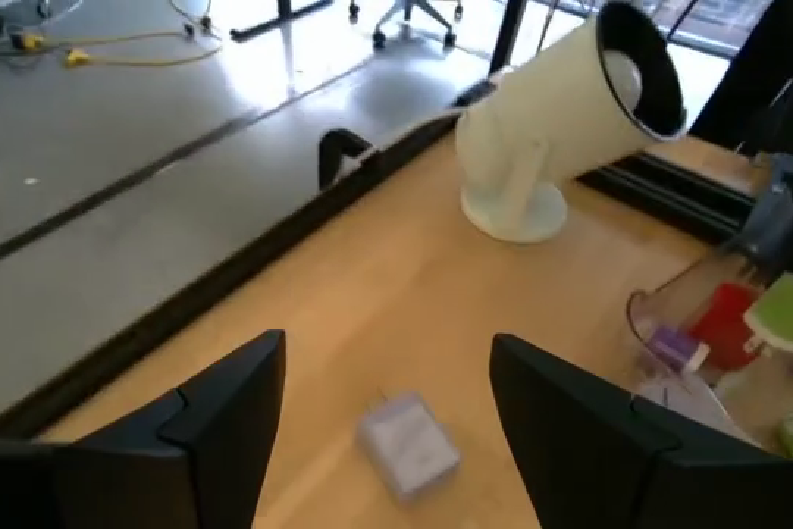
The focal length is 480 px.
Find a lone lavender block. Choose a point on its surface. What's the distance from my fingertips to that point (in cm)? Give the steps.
Where the fingertips would meet: pixel (386, 352), depth ≈ 11.0 cm
Lone lavender block: pixel (410, 443), depth ≈ 29.5 cm
Forward = object depth − fingertip depth = 29.5 − 11.0 = 18.5 cm
Right of the fingertips ≈ 3.2 cm
Down from the fingertips ≈ 8.9 cm
Total distance = √(forward² + right² + down²) = √(18.5² + 3.2² + 8.9²) = 20.8 cm
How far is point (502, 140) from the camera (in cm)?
39.0
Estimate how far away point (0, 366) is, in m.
1.27
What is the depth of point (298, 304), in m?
0.39
